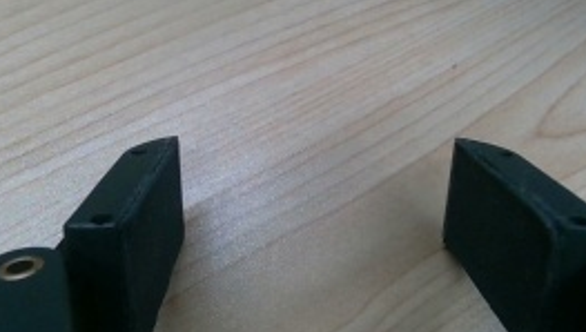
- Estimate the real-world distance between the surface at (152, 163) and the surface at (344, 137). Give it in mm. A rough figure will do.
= 69
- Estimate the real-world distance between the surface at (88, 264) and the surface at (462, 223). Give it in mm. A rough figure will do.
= 68
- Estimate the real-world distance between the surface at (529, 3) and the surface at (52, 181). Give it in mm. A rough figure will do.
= 166
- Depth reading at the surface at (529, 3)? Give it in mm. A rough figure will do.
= 171
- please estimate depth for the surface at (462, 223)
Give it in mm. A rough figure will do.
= 96
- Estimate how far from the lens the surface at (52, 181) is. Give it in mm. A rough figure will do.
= 127
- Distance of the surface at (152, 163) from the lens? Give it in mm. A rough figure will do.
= 84
